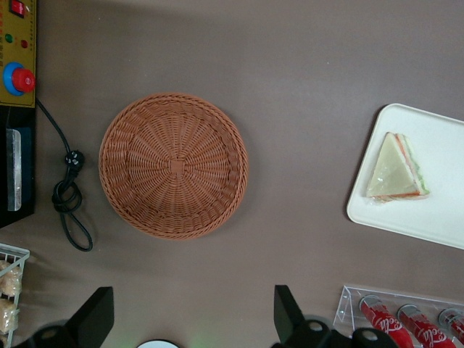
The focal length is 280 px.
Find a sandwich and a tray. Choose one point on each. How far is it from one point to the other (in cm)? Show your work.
Sandwich: pixel (396, 179), depth ≈ 59.2 cm
Tray: pixel (433, 219), depth ≈ 62.9 cm
Offset across the image ≈ 13.9 cm
Depth offset = 62.9 - 59.2 = 3.7 cm
Distance = √(offset across the image² + depth offset²) = √(13.9² + 3.7²) = 14.4 cm
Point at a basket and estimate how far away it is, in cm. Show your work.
Position in the image: (175, 157)
Edges: (99, 166), (247, 166)
Span in pixels = 247 - 99 = 148 px
Physical span ≈ 29.1 cm
Distance from the camera = focal length · physical span / span in pixels = 280 · 29.1 / 148 = 55.1 cm
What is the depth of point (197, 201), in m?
0.60
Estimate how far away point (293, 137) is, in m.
0.60
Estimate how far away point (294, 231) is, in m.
0.63
